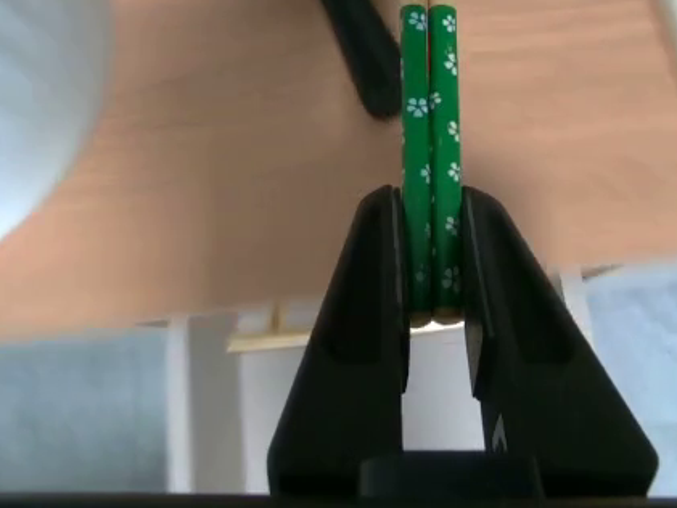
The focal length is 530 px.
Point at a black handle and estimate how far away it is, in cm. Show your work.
Pixel: (369, 47)
Opposite edges: (333, 25), (374, 7)
Apparent span = sqrt((374 - 333)^2 + (25 - 7)^2) = 45 px
Actual span: about 1.7 cm
Distance from the camera = focal length * actual span / apparent span = 530 * 1.7 / 45 = 20.0 cm
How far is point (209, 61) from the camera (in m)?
0.191
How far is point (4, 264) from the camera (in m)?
0.176
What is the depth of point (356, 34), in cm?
18.8
